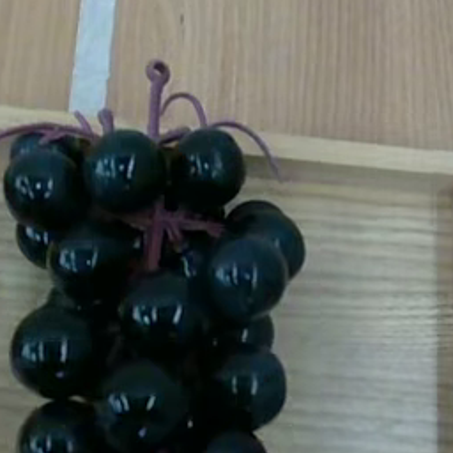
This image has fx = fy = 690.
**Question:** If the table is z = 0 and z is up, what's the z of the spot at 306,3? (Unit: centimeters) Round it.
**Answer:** 0

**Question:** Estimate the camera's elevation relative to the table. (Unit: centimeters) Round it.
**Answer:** 21

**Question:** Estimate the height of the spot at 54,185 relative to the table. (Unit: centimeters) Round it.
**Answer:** 5

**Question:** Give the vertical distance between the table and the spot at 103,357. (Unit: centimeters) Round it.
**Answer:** 6

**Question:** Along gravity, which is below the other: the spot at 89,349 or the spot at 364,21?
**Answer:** spot at 364,21

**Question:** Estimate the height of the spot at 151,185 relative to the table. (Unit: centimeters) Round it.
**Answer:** 5

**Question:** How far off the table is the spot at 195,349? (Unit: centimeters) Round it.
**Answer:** 6

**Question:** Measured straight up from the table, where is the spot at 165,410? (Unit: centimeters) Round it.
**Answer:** 7

